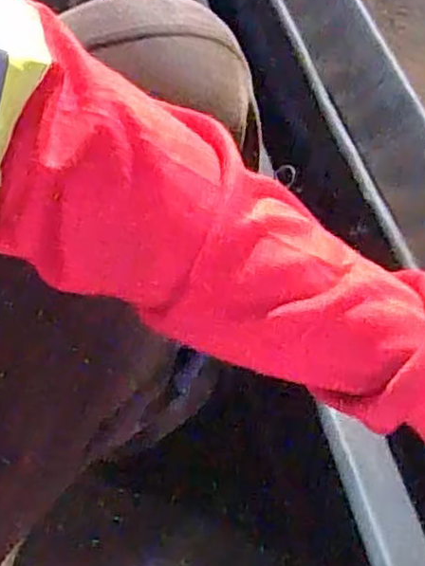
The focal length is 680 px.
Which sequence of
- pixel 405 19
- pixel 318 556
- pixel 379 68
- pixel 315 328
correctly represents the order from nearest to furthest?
pixel 315 328
pixel 379 68
pixel 318 556
pixel 405 19

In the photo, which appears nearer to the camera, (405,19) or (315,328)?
(315,328)

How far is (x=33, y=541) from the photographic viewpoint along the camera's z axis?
0.662 m

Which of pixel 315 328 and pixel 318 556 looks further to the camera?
pixel 318 556

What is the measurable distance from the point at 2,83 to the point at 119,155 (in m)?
0.044

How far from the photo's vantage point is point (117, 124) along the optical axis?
242 millimetres

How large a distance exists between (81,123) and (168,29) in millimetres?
105

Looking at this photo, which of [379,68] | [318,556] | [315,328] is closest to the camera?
[315,328]

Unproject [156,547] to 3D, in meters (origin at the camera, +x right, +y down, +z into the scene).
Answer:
(-0.049, 0.242, 0.657)

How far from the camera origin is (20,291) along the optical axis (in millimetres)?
381

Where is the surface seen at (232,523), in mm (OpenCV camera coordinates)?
(21, 222, 650)

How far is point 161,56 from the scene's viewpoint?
0.324 meters

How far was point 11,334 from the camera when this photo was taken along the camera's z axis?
389 millimetres

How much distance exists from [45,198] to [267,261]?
83 mm

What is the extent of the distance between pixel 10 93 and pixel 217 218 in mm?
82

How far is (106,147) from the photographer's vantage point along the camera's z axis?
243mm

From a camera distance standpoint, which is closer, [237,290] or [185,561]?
[237,290]

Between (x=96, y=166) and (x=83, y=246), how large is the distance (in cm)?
3.4

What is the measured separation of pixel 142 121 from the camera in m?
0.249

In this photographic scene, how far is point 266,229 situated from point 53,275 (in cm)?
8.6

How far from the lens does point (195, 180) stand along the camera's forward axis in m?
0.254

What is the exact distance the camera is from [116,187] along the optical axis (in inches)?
9.67

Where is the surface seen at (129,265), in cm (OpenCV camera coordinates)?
(-3.1, -0.7, 26.4)
